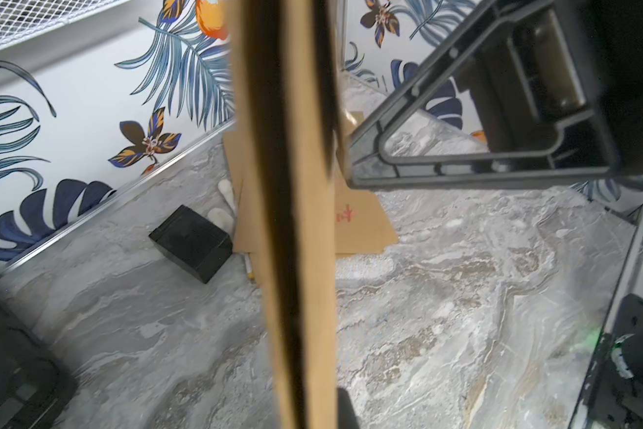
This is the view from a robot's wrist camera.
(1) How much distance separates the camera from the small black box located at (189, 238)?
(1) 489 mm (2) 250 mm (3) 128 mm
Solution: (1) 489 mm
